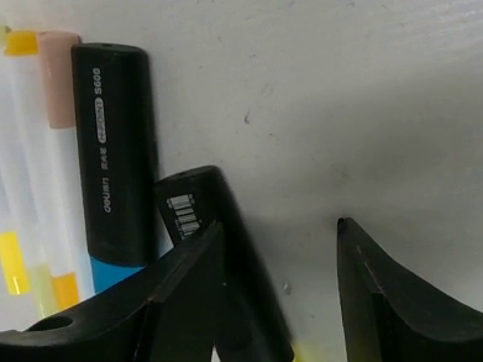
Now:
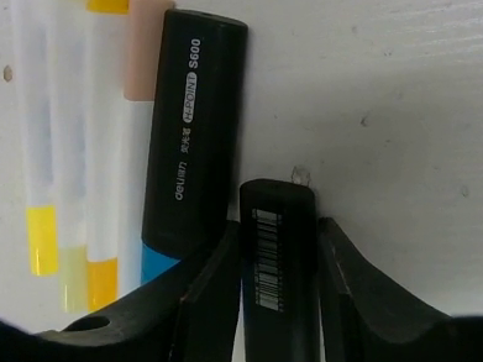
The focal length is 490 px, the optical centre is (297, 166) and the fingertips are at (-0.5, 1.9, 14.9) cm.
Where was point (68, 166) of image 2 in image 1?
[19, 195]
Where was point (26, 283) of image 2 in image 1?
[11, 303]
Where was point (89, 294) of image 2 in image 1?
[59, 306]
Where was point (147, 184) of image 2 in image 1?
[84, 203]
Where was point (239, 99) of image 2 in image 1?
[150, 117]
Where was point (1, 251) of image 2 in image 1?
out of view
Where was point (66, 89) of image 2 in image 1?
[2, 126]
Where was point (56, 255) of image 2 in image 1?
[26, 274]
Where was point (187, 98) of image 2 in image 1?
[98, 121]
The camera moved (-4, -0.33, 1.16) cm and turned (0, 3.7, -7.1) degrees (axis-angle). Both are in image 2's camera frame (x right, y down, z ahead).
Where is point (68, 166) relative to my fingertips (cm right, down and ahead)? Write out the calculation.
In image 1: (19, 195)
Lens distortion: small
Corrected for the turn = (19, 195) rotated by (0, -3.7, 7.1) degrees = (-26, 158)
Shift in x = -26 - 68 = -94 px
Pixels from centre = -26 - 297 = -323 px
Depth = (focal length · move right - pixels from centre · move ahead) / shift = (490 · (-4) - (-323) · 1.16) / (-94) = (-1960 - (-374.68)) / (-94) = -1585.32 / (-94) = 16.9 cm
Right of the camera = (x - centre x) · depth / focal length = (68 - 297) · 16.9 / 490 = -7.9 cm
Down from the camera = (y - centre y) · depth / focal length = (166 - 166) · 16.9 / 490 = 0.0 cm
From the fingertips = (right, down, depth) - fingertips = (-7.9, 0.0, 16.9) - (-0.5, 1.9, 14.9) = (-7.4, -1.9, 2.0) cm
Between the fingers? no
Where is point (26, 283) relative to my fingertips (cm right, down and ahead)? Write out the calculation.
In image 1: (11, 303)
Lens distortion: small
Corrected for the turn = (11, 303) rotated by (0, -3.7, 7.1) degrees = (-49, 269)
Shift in x = -49 - 26 = -75 px
Pixels from centre = -49 - 297 = -346 px
Depth = (focal length · move right - pixels from centre · move ahead) / shift = (490 · (-4) - (-346) · 1.16) / (-75) = (-1960 - (-401.36)) / (-75) = -1558.64 / (-75) = 20.8 cm
Right of the camera ≈ -11.7 cm
Down from the camera ≈ 5.0 cm
From the fingertips = (right, down, depth) - fingertips = (-11.7, 5.0, 20.8) - (-0.5, 1.9, 14.9) = (-11.2, 3.1, 5.9) cm
Between the fingers? no
